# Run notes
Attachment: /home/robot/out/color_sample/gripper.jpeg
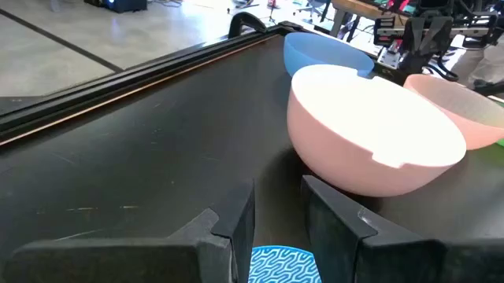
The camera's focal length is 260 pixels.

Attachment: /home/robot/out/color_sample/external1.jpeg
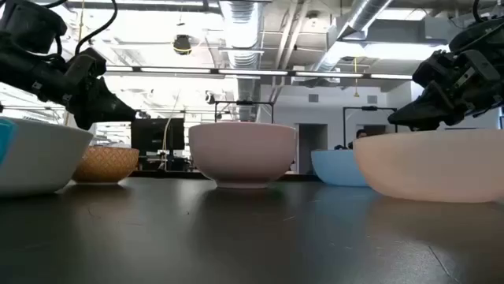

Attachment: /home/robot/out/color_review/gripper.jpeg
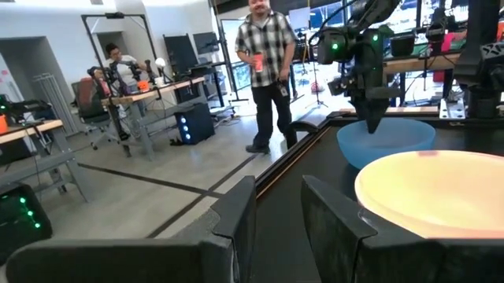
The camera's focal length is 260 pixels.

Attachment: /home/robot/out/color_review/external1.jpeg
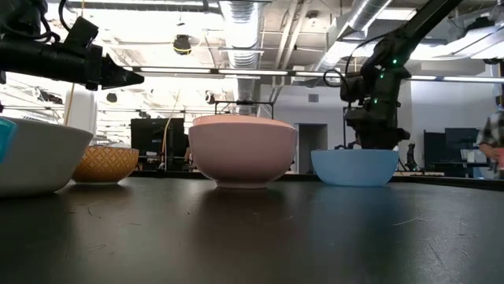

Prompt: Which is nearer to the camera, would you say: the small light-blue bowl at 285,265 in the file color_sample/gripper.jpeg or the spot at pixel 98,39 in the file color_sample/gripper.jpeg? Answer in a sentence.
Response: When the small light-blue bowl at 285,265 in the file color_sample/gripper.jpeg and the spot at pixel 98,39 in the file color_sample/gripper.jpeg are compared by distance to the camera, the closer is the small light-blue bowl at 285,265 in the file color_sample/gripper.jpeg.

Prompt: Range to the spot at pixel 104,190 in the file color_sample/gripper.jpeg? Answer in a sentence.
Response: The spot at pixel 104,190 in the file color_sample/gripper.jpeg has a depth from the camera of 0.23 m.

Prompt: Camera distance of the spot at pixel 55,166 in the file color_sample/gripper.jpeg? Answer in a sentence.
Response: Measured from the camera, the spot at pixel 55,166 in the file color_sample/gripper.jpeg is 0.24 m away.

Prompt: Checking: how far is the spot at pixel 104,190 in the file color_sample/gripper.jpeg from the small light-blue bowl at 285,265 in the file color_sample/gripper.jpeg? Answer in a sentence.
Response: The spot at pixel 104,190 in the file color_sample/gripper.jpeg and the small light-blue bowl at 285,265 in the file color_sample/gripper.jpeg sit about 0.17 m from each other.

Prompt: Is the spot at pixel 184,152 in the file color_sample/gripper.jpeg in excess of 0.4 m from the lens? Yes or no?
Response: No.

